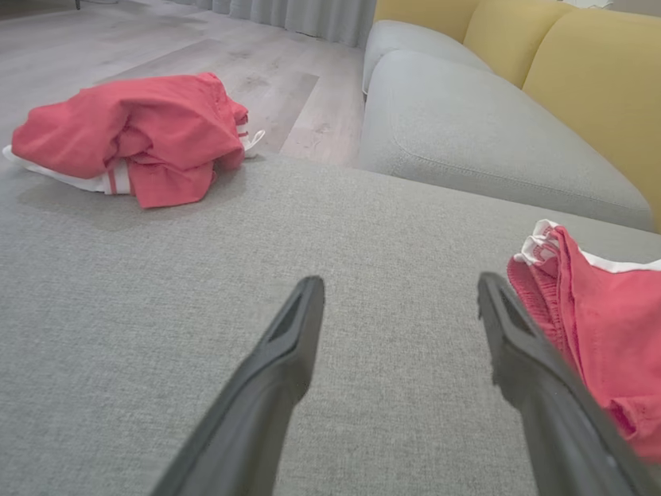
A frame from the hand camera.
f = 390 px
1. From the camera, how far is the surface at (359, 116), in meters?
1.844m
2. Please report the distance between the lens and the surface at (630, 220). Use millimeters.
645mm
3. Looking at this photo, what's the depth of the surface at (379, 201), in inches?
15.1in
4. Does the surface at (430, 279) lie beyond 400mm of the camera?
no
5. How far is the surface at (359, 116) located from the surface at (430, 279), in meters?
1.687m
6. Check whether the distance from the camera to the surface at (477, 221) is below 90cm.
yes
